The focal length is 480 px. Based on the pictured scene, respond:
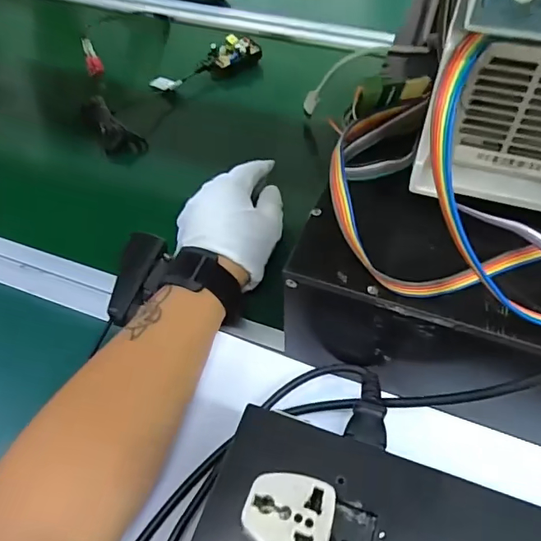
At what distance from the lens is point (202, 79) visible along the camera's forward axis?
57.5cm

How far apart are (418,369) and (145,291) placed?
19.8 cm

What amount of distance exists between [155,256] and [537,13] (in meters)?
0.273

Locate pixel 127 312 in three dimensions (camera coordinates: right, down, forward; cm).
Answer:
(-10.2, 3.0, 34.3)

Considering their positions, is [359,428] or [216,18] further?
[216,18]

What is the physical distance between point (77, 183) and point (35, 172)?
134mm

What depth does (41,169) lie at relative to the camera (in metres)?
1.217

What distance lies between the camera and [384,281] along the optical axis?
0.827 ft

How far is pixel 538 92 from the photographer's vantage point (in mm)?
232

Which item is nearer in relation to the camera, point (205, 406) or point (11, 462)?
point (11, 462)

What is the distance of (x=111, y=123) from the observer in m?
0.489

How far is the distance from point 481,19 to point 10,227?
3.946ft

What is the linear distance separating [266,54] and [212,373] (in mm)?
429

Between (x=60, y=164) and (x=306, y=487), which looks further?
(x=60, y=164)

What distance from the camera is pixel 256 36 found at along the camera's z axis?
1.982 ft

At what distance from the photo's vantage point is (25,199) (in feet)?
3.850

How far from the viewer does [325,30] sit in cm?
61.0

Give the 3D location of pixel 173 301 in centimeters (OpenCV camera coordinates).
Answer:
(-6.4, 2.0, 31.8)

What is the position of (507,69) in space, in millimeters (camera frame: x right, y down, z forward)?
(114, -96, 229)

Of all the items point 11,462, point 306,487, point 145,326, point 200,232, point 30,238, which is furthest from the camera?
point 30,238

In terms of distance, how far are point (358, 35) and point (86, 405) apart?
546 mm

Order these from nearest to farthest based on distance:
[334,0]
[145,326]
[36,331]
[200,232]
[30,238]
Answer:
[145,326] → [200,232] → [36,331] → [334,0] → [30,238]

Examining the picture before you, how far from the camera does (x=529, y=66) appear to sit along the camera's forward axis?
22.3 cm
